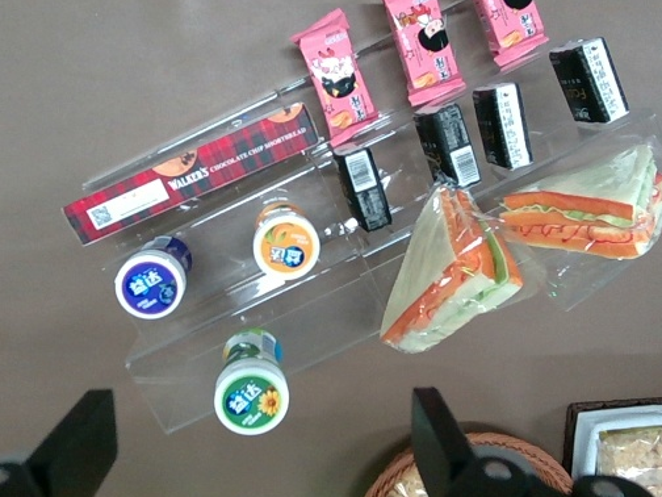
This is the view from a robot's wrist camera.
Splitting the photo into two halves along a vertical line through the gripper, is the sandwich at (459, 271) found in the right or left part?
Right
When the sandwich is dragged toward the photo's centre, which side of it leads, left or right?
Left
